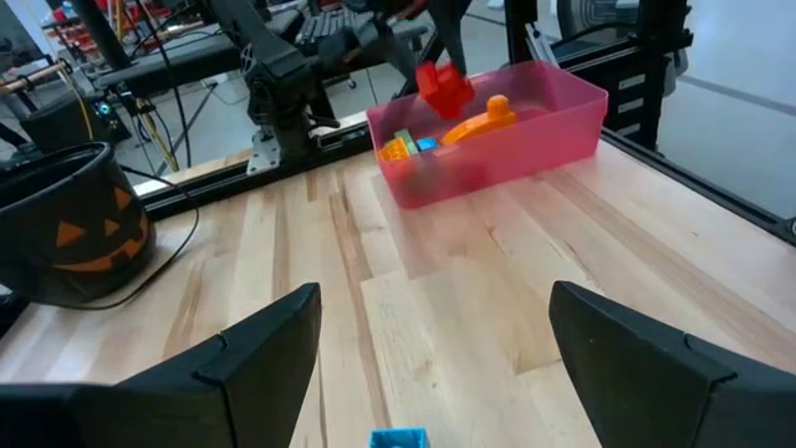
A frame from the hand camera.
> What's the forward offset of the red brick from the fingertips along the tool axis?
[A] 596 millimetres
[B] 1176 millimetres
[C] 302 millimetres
[C]
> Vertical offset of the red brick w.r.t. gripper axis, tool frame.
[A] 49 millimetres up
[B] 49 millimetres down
[A]
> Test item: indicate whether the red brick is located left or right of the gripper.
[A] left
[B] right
[B]
